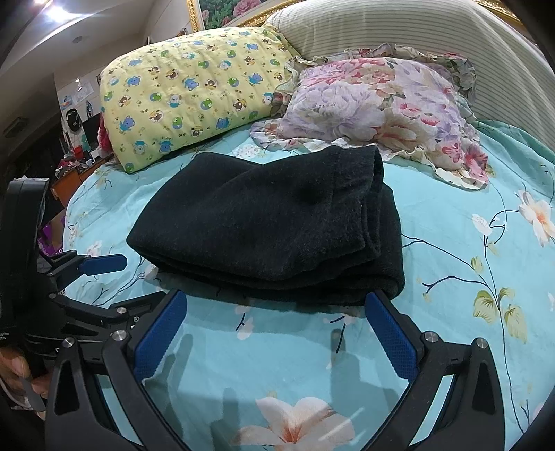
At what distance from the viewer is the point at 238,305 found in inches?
6.89

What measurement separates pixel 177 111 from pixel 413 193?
0.464 meters

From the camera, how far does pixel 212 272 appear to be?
16.3cm

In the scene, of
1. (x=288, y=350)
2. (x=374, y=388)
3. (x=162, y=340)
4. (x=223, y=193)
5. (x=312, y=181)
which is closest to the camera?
(x=162, y=340)

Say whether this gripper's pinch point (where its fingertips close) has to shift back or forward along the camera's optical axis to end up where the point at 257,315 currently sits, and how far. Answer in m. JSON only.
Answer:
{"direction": "forward", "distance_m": 0.036}

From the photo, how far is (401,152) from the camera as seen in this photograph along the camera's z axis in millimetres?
273

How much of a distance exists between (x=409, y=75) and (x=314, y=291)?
0.406 metres

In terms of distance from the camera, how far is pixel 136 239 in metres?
0.172

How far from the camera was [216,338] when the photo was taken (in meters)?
0.152

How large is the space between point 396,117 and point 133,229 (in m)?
0.398

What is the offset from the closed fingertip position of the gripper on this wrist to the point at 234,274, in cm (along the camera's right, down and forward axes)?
(-3.2, -0.3, 2.9)

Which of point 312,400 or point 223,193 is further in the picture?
point 223,193

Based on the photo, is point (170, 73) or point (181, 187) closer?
point (181, 187)

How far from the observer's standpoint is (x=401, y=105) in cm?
26.8

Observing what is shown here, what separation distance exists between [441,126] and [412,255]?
246 millimetres

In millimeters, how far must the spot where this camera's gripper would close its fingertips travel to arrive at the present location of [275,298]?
43

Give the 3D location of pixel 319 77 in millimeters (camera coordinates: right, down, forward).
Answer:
(97, -331, 372)

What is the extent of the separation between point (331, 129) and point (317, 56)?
27.3 centimetres

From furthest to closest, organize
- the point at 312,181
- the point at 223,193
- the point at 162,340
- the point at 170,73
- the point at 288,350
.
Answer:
the point at 170,73
the point at 223,193
the point at 312,181
the point at 288,350
the point at 162,340

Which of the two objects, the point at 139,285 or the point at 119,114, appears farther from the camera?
the point at 119,114

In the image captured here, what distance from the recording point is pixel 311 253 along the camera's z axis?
0.127 metres

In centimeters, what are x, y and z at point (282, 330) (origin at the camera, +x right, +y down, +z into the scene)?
(0.5, 7.8, 15.2)

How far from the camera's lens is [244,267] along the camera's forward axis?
0.149m

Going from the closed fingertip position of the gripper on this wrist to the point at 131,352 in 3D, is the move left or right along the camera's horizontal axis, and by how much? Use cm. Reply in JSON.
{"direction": "left", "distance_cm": 5.6}

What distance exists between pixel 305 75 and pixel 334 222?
47.1 cm

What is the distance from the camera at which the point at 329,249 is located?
0.398 feet

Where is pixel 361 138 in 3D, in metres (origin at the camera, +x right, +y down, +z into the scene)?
(0.151, -0.159, 0.327)
